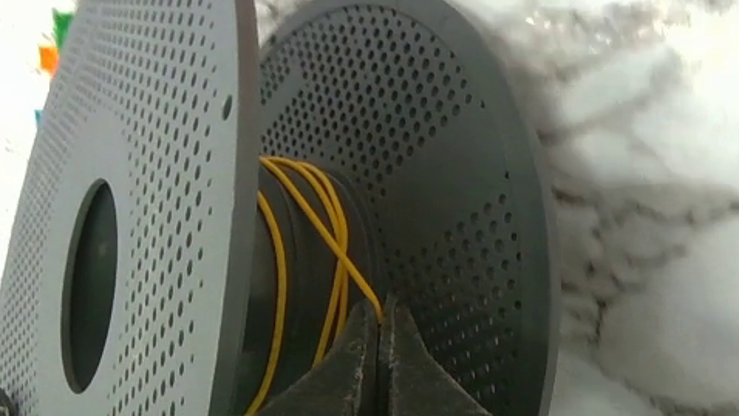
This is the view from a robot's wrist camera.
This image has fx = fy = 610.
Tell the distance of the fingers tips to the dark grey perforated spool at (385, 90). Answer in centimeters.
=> 6.5
